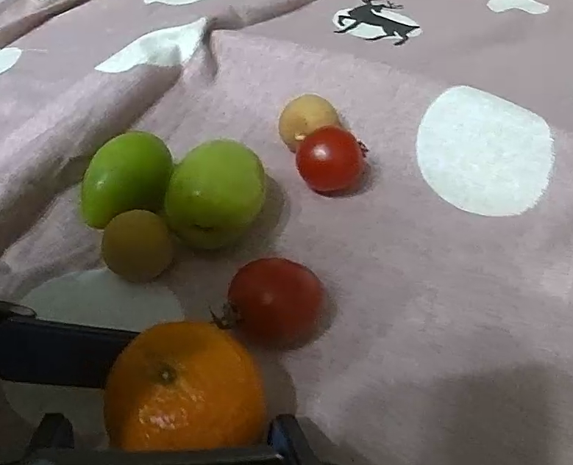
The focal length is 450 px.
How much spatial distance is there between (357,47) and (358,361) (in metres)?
0.225

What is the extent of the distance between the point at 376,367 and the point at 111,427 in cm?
8.4

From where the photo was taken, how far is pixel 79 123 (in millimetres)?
188

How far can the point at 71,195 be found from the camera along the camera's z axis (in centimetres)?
18.1

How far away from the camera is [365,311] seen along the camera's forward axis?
0.511 feet

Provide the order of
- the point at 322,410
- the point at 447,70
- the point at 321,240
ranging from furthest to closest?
the point at 447,70, the point at 321,240, the point at 322,410

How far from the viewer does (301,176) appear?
0.194 metres

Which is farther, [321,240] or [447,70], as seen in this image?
[447,70]

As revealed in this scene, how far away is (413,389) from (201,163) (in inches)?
4.19

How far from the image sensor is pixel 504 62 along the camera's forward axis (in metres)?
0.296

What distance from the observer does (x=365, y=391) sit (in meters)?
0.134

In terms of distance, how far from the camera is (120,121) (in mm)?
204

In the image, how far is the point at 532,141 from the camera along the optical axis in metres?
0.194

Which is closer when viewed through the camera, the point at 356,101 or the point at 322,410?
the point at 322,410

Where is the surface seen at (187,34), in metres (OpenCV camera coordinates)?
(-0.050, -0.115, 0.238)

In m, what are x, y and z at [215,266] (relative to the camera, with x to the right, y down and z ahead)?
(-0.026, 0.013, 0.168)

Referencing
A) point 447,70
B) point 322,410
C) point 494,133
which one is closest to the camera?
point 322,410

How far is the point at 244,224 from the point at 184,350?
65 mm

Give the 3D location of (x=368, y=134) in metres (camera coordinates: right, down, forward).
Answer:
(0.042, -0.048, 0.218)

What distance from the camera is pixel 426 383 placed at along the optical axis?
0.135 meters

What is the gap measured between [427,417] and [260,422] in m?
0.055

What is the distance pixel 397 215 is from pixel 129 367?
12.9 cm

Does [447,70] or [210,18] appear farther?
[447,70]
